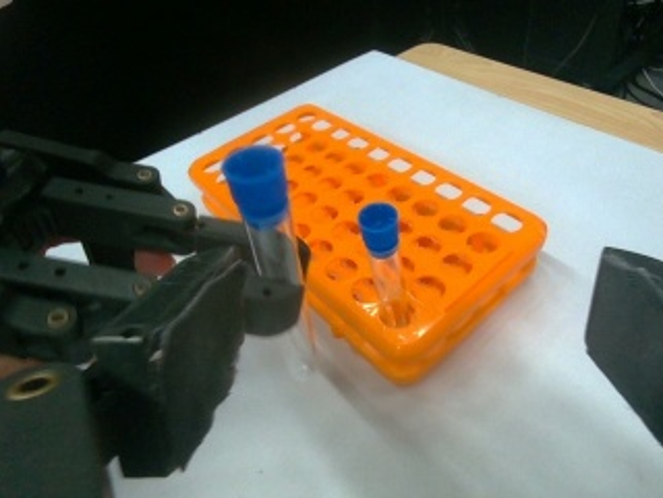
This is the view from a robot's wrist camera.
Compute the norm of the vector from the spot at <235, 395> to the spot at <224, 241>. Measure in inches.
The direct distance between the spot at <235, 395> and the spot at <224, 241> works out to 5.5 inches.
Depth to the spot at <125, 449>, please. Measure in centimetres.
The spot at <125, 449> lies at roughly 7.1 centimetres from the camera.
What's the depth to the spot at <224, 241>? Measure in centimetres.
The range from the camera to the spot at <224, 241> is 15.7 centimetres.
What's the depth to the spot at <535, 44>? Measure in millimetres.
In this image, the depth of the spot at <535, 44> is roughly 1375 millimetres.
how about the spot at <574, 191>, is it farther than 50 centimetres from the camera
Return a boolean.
False
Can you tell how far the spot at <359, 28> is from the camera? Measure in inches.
The camera sees the spot at <359, 28> at a depth of 52.2 inches.
